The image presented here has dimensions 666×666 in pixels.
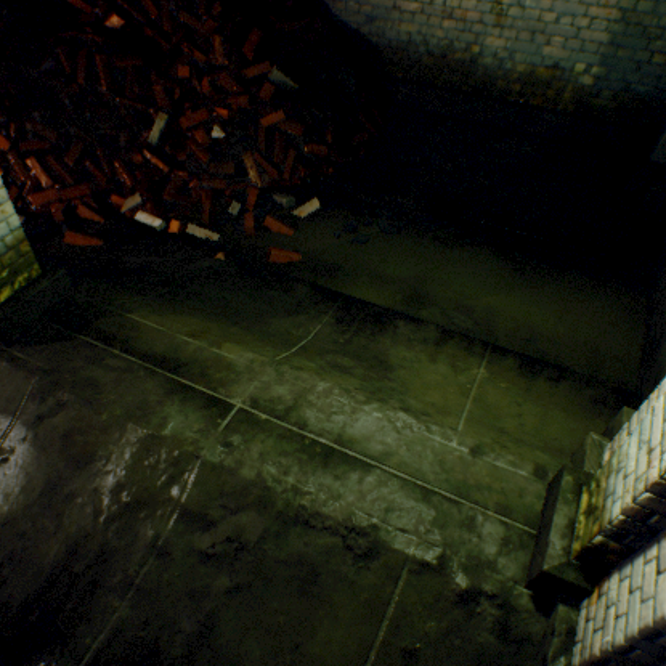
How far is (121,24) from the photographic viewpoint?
5.45 meters

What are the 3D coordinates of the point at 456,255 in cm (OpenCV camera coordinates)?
(117, -71, 515)

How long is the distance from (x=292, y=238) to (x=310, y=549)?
336cm

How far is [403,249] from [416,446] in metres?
2.67

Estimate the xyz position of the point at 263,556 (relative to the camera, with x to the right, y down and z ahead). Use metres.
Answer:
(-0.37, 1.19, 2.58)

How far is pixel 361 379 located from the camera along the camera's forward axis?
350cm

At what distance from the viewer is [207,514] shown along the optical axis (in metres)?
2.70

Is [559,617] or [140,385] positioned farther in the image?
[140,385]

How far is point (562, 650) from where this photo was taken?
212 centimetres

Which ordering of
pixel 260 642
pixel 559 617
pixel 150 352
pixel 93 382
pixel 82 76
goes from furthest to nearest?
pixel 82 76 → pixel 150 352 → pixel 93 382 → pixel 260 642 → pixel 559 617

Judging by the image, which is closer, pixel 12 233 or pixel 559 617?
pixel 559 617

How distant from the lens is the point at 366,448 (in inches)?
115

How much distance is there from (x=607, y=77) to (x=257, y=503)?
5417 mm

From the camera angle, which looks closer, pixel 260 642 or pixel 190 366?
pixel 260 642

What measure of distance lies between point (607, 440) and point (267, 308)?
2554 millimetres

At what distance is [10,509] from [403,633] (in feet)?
7.56

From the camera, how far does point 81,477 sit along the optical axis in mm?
2868

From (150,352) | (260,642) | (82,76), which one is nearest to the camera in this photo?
(260,642)

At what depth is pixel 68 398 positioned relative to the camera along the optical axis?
3053 mm

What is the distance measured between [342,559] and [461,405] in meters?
1.42

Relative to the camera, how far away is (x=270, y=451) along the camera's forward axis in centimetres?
286

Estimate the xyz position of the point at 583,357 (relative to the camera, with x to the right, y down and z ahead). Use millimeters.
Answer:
(1995, 222, 4255)

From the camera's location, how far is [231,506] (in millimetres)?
2691
